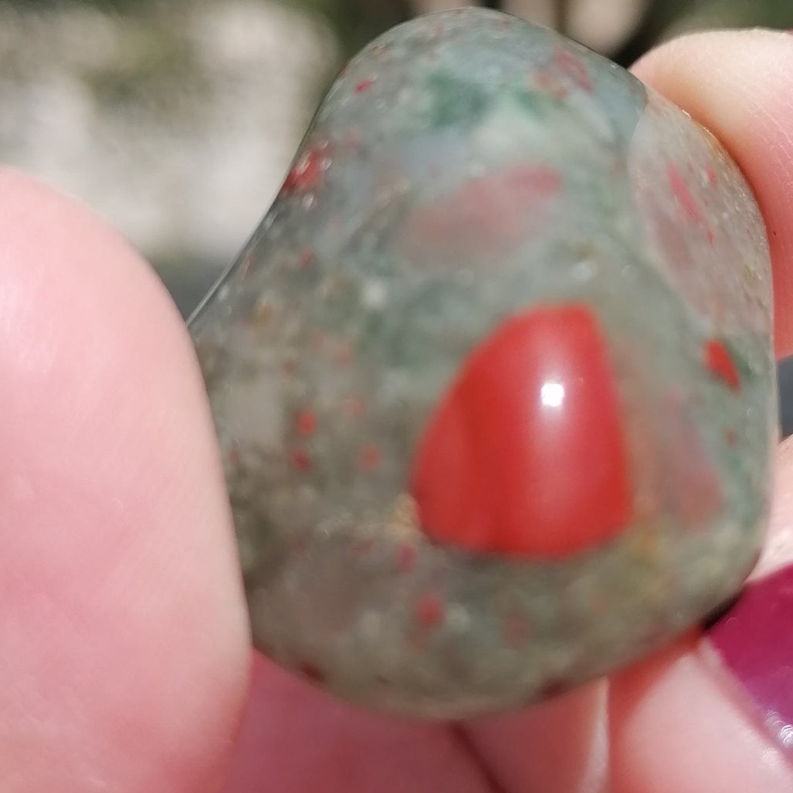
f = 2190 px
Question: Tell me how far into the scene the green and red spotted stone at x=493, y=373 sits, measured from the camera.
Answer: Its depth is about 8.7 cm.

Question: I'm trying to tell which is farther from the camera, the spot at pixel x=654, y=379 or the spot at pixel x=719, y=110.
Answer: The spot at pixel x=719, y=110 sits farther back.

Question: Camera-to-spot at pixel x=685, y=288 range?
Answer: 9.2 cm or so.

